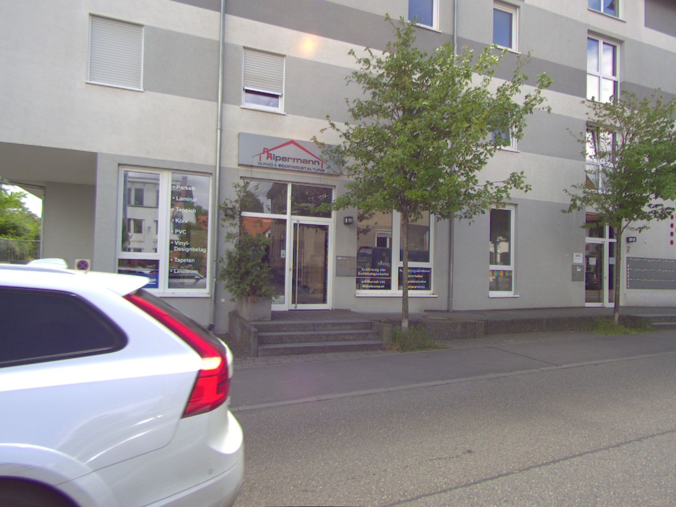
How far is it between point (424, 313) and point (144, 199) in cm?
679

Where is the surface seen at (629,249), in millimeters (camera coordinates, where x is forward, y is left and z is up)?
(14758, -9935, 132)

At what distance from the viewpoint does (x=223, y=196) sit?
361 inches

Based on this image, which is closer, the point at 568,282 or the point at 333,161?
the point at 333,161

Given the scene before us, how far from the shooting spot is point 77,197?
1143cm

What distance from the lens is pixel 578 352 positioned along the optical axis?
26.5 ft

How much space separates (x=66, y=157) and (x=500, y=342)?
1005 centimetres

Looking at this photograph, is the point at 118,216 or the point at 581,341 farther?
the point at 581,341

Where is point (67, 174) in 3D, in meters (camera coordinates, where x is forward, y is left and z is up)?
(10.48, 7.05, 1.99)

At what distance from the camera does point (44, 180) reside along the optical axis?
11.1 m

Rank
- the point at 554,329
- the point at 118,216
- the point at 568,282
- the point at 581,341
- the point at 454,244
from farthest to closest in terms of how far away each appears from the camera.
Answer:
the point at 568,282, the point at 454,244, the point at 554,329, the point at 581,341, the point at 118,216

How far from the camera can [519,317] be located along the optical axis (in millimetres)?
10631

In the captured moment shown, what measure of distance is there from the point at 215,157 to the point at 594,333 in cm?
970

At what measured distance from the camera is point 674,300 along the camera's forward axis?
15694 mm

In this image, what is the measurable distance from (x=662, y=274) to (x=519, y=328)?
8653 millimetres

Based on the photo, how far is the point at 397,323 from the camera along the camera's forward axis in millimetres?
9132

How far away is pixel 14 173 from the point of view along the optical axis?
34.4ft

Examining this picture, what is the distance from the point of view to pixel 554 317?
11.1m

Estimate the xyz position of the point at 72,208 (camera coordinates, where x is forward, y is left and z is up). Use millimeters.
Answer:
(11362, 7477, 1231)

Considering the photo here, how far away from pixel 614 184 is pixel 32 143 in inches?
514

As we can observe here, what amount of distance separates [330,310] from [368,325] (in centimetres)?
138

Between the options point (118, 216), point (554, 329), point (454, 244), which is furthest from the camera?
point (454, 244)

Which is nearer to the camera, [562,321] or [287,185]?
[287,185]
